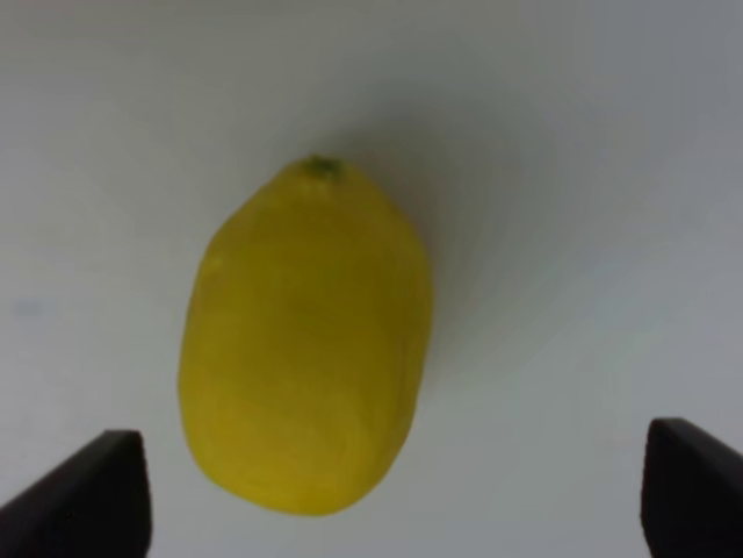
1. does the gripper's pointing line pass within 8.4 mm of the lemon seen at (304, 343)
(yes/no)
no
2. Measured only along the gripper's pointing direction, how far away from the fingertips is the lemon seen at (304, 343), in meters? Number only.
0.031
